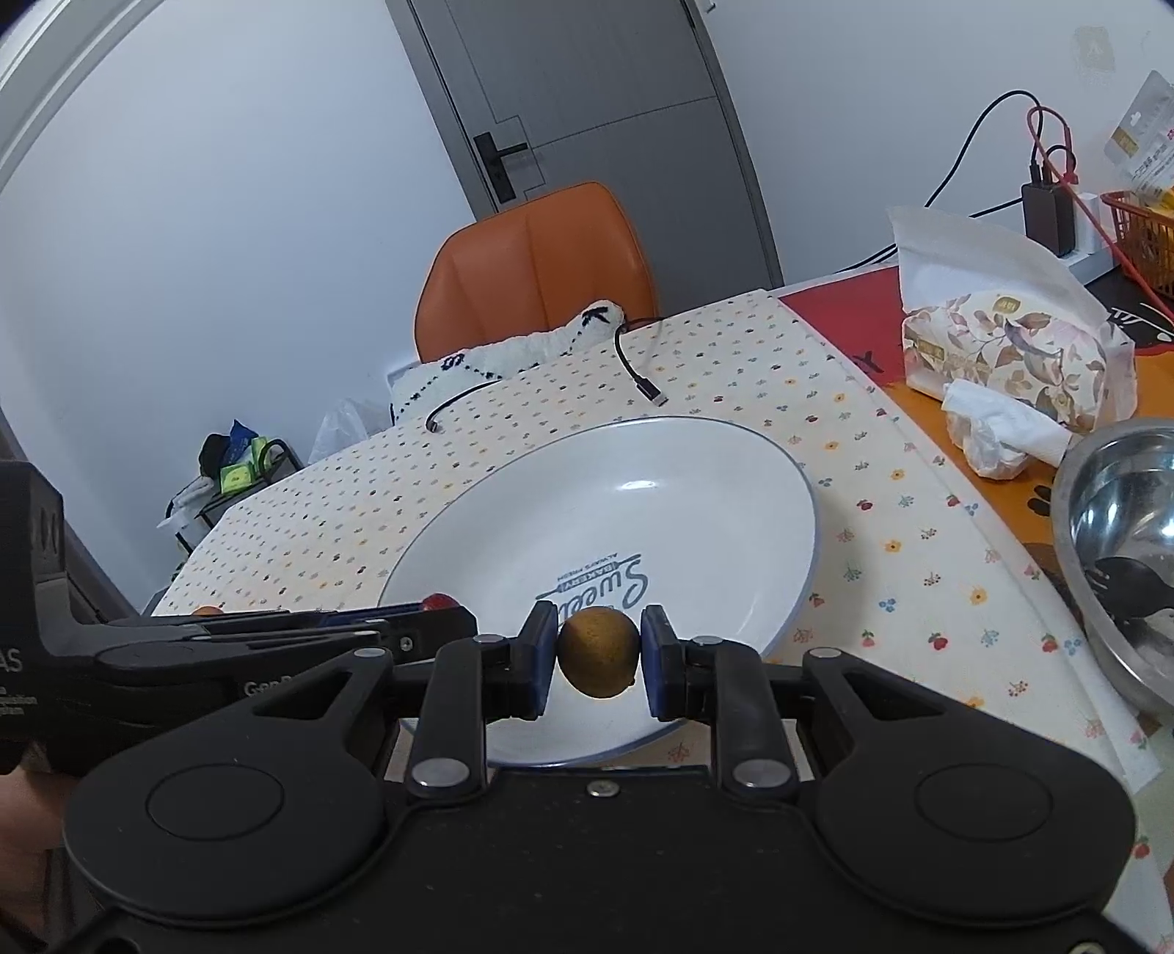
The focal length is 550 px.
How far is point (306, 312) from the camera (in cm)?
162.4
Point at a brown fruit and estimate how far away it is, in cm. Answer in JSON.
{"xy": [599, 652], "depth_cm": 12.0}
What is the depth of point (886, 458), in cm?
26.4
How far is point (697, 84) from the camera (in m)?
1.378
